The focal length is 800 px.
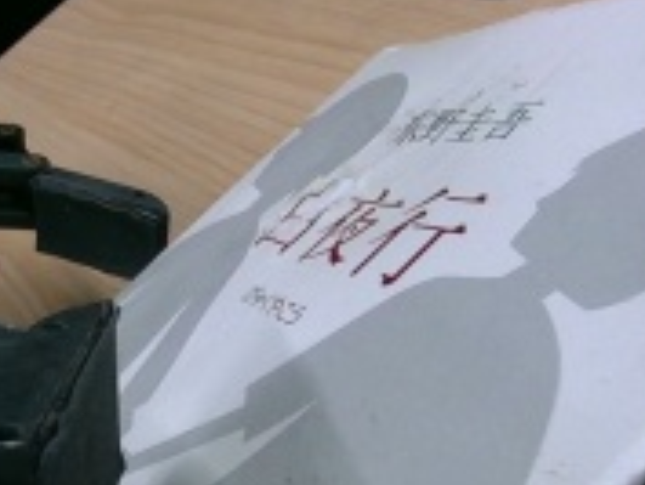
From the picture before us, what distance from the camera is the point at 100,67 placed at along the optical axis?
1.305ft

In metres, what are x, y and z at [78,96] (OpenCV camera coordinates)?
(-0.120, -0.071, 0.386)

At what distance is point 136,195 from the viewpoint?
205 mm

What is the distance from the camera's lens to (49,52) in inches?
17.58

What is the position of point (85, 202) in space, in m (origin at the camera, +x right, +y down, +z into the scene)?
(-0.062, -0.010, 0.203)

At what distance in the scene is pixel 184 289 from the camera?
173mm

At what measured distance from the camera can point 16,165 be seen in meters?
0.207

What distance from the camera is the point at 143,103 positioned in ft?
1.136

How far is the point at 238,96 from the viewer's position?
0.313 m

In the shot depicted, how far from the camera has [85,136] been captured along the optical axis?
35.3 centimetres

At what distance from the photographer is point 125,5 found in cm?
43.7
